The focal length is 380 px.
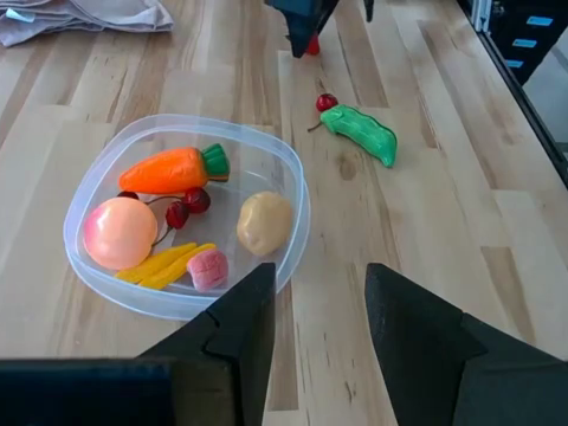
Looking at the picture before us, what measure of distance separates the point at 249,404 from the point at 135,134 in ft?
1.228

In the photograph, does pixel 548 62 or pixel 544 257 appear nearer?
pixel 544 257

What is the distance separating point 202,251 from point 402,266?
0.174m

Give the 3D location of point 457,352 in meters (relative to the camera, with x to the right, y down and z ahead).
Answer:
(0.028, 0.022, 0.060)

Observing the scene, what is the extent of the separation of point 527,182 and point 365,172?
0.188m

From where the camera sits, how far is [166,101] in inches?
16.92

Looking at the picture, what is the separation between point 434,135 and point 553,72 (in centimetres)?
246.8

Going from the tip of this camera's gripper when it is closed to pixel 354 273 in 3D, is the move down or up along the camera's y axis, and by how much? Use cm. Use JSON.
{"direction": "down", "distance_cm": 3.2}

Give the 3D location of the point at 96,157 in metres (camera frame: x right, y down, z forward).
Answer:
(-0.180, -0.053, 0.371)

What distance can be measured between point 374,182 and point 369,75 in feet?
0.619

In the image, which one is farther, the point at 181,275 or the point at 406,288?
the point at 181,275

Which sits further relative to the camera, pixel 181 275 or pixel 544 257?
pixel 544 257

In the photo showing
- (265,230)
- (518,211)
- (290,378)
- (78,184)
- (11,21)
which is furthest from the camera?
(11,21)

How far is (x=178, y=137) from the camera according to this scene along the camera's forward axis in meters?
0.397

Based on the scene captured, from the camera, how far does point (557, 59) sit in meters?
2.389

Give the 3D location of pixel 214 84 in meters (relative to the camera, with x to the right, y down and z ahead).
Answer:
(-0.082, -0.152, 0.457)

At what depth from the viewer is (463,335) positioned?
6.5 cm

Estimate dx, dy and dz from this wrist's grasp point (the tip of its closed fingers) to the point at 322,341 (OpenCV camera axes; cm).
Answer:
(1.7, 7.8, 18.3)

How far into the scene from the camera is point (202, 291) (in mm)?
294

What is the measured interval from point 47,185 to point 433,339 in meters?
0.371

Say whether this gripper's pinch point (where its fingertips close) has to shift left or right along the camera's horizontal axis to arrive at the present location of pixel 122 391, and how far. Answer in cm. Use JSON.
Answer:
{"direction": "left", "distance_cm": 2.8}

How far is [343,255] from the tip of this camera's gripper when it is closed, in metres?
0.234

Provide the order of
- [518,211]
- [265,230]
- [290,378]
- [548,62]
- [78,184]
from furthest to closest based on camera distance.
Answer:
[548,62]
[518,211]
[78,184]
[265,230]
[290,378]

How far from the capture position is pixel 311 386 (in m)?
0.272

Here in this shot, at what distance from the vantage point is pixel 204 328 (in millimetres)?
67

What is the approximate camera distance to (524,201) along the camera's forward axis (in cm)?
40.2

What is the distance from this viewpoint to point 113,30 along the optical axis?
49.4cm
